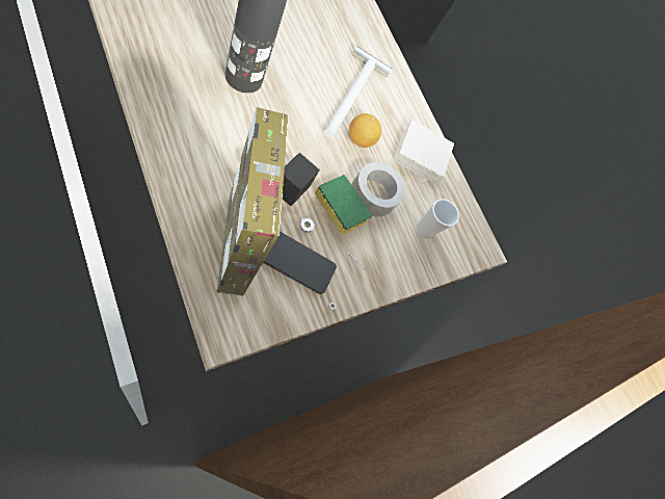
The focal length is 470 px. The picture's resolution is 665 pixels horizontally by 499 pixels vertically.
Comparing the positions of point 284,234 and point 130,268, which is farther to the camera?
point 130,268

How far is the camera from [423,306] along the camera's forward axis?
6.760 feet

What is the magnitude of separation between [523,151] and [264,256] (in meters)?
2.358

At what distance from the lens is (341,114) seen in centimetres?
111.4

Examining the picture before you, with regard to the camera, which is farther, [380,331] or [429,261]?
[380,331]

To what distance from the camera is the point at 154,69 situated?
40.05 inches

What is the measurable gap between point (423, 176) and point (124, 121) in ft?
4.456

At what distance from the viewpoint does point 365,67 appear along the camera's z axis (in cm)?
120.4

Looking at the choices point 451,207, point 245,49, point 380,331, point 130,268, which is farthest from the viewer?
point 380,331

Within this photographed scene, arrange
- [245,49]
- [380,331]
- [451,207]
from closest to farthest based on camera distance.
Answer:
1. [245,49]
2. [451,207]
3. [380,331]

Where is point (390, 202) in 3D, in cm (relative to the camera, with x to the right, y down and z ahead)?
(12.8, -10.5, 103.7)

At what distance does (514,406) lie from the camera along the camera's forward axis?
43.0 centimetres

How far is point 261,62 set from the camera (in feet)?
3.277

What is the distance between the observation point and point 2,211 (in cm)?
163.0

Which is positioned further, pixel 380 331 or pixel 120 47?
pixel 380 331

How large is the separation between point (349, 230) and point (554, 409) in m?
0.685

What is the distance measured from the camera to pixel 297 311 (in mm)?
922

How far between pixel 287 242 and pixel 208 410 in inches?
36.60

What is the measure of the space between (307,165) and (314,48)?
1.365 feet

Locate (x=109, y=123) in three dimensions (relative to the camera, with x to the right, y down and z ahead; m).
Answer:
(-0.899, -0.509, 1.885)

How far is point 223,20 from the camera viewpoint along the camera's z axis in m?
1.134

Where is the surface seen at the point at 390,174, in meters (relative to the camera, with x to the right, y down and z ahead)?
(0.132, -0.172, 1.067)

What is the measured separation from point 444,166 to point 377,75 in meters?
0.316
